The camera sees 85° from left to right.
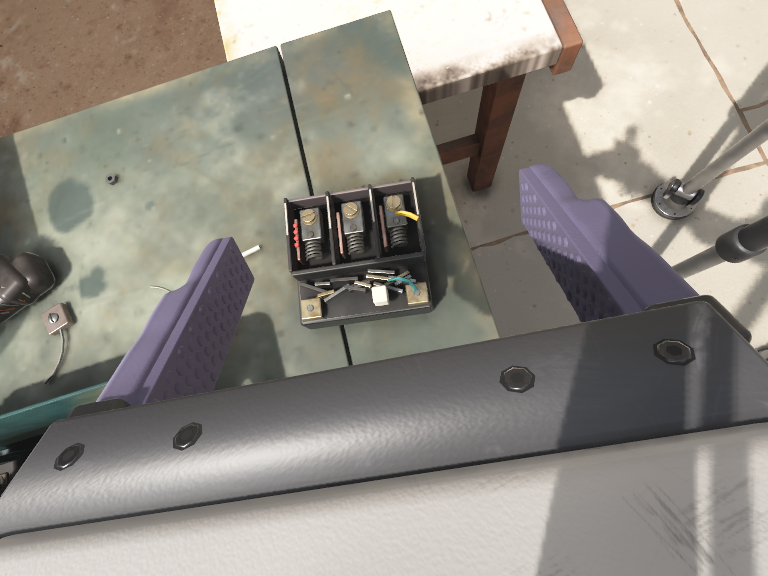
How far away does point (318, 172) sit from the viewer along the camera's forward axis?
0.950 ft

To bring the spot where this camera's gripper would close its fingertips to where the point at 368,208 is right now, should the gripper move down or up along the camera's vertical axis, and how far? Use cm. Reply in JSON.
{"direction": "up", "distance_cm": 2.7}

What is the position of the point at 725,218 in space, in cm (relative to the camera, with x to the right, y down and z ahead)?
(81.3, -16.5, 100.5)

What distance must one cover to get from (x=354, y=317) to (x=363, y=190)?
0.075 metres

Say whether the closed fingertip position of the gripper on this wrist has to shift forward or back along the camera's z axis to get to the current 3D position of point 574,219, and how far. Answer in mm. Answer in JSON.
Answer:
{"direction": "back", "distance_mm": 44}

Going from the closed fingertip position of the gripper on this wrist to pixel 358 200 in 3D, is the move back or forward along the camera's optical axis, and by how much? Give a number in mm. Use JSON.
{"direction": "forward", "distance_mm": 109}

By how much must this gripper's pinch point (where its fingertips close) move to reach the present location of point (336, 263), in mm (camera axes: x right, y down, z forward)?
(-24, 8, 87)

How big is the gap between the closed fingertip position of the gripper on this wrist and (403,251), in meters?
0.099

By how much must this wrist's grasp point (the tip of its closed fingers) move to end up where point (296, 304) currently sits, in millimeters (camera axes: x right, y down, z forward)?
(-53, 32, 118)

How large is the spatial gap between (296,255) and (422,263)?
0.075m

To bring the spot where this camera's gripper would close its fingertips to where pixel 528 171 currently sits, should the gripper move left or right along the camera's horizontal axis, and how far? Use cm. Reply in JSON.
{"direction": "right", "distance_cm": 4.9}

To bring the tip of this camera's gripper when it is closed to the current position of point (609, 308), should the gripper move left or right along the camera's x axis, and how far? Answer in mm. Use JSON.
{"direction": "right", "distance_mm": 48}

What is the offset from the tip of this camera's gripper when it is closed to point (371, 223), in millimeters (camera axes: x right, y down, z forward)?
(-5, -18, 104)

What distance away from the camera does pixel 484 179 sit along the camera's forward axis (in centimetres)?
103.1

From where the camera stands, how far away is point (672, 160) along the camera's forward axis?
1051 millimetres

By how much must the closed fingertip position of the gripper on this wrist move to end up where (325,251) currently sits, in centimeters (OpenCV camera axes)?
(-3.2, -0.1, 10.3)

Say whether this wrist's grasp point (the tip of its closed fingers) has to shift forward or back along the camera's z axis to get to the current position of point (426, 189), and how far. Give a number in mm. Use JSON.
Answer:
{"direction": "forward", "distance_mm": 127}

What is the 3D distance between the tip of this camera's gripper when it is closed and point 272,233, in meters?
0.151

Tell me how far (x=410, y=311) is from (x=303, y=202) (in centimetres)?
9.2

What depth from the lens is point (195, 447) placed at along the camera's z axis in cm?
6.3
